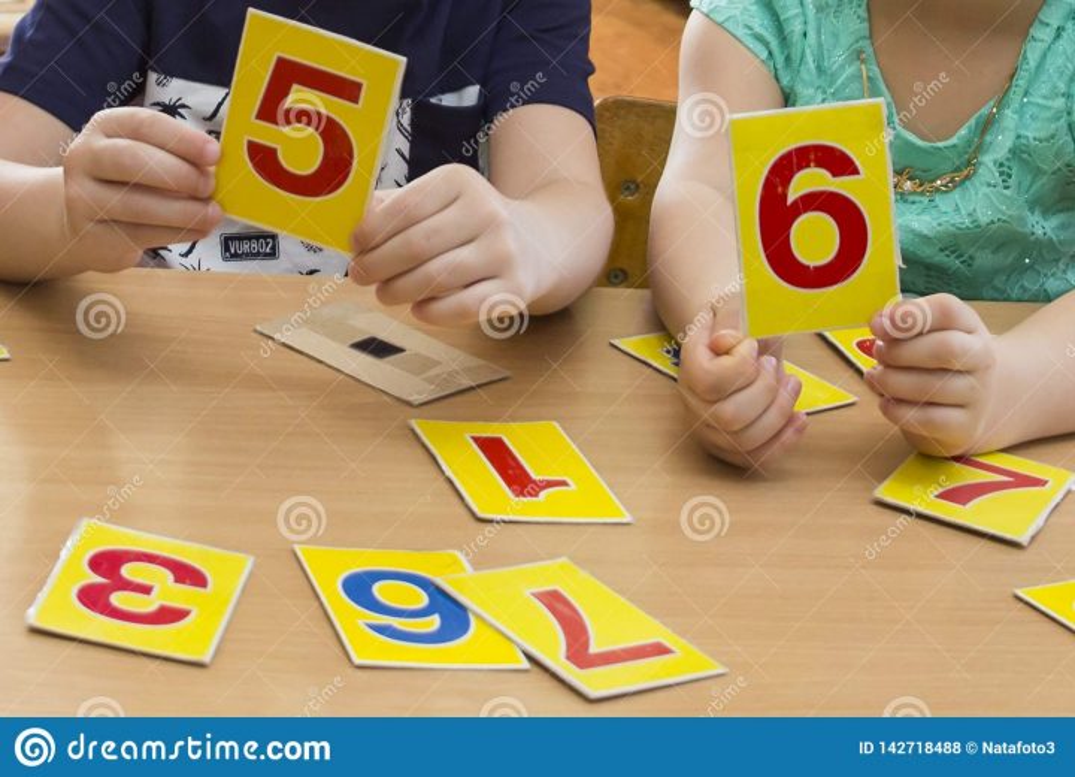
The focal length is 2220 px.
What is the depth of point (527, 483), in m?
1.018
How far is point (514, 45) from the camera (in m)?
1.328
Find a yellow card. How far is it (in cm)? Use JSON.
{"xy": [583, 628], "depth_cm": 90.9}
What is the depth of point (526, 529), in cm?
98.3
